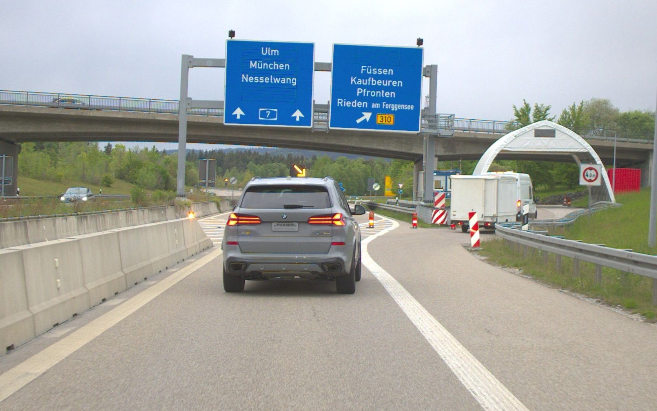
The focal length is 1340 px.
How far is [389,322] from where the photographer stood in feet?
52.8

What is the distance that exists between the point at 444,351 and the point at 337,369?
1.85m

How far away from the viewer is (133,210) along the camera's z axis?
1952 inches

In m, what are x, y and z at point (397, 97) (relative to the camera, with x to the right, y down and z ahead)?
(4.08, -6.33, 79.42)

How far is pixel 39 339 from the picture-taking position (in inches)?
524

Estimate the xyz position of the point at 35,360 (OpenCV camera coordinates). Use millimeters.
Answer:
(-2633, 1382, 12031)

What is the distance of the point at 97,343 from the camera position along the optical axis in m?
13.5

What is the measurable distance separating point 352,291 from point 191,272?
6654 millimetres

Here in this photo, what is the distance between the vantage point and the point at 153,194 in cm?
5813

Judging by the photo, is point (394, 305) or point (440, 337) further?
point (394, 305)

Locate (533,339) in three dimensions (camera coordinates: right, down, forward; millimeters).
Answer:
(2199, 1428, 14454)

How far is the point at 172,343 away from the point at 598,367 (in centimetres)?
432

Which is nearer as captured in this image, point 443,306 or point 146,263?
point 443,306

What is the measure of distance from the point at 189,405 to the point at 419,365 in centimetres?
303

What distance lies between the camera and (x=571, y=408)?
974 cm

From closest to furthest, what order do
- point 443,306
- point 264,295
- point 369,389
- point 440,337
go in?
point 369,389 → point 440,337 → point 443,306 → point 264,295

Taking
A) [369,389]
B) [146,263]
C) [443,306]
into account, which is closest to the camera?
[369,389]

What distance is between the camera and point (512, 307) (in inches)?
732

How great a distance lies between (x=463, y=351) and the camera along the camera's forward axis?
13214mm

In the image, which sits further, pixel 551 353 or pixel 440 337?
pixel 440 337

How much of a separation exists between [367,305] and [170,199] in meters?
46.1

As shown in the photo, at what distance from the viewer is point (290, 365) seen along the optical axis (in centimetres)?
1194

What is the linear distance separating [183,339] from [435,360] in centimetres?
310
